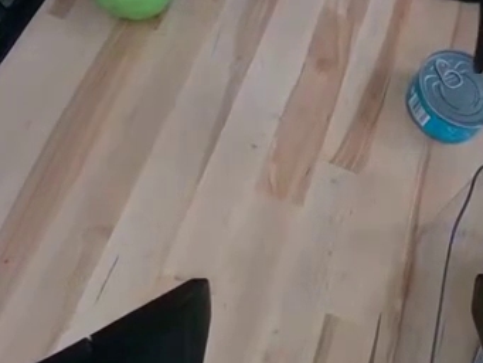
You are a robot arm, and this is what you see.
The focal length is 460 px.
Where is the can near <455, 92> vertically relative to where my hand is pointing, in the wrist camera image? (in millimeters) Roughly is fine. 20 up
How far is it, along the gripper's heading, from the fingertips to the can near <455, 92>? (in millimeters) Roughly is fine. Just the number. 352
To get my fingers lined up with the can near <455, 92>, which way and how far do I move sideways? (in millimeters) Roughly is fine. 126 to the right
